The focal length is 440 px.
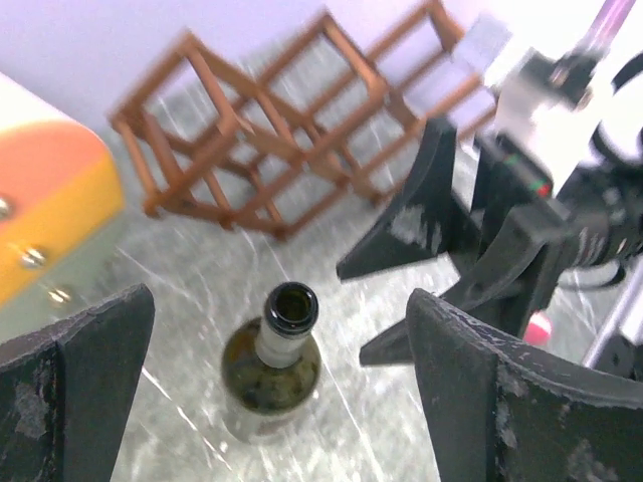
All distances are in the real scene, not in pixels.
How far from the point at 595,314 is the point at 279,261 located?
1.458 feet

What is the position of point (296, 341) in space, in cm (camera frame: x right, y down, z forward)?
(-1.4, 5.6, 24.1)

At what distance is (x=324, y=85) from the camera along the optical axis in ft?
2.510

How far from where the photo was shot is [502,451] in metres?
0.082

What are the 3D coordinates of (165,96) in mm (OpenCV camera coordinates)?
(-250, -231, 679)

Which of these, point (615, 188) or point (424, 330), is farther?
point (615, 188)

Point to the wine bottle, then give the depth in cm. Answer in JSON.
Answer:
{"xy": [271, 362], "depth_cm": 27.5}

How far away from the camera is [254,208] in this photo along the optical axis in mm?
476

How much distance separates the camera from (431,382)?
0.123 metres

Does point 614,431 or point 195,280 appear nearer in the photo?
point 614,431

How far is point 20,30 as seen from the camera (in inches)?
17.97

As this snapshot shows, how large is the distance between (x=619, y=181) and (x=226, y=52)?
0.657 metres

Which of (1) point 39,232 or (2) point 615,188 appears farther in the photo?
(1) point 39,232

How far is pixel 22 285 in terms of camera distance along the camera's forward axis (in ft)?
1.247

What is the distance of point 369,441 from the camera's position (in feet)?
1.549

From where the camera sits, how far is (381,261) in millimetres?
298

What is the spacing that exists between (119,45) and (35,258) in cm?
34.4
